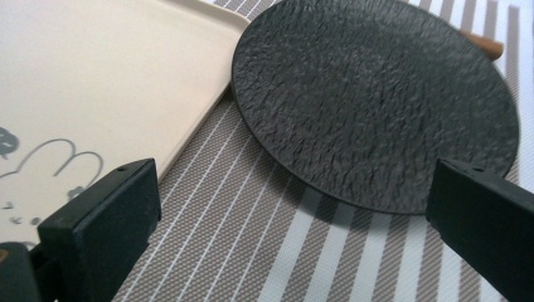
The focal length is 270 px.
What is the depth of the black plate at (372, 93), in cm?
19.8
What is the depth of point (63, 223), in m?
0.06
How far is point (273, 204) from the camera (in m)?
0.17
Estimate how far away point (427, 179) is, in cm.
17.4
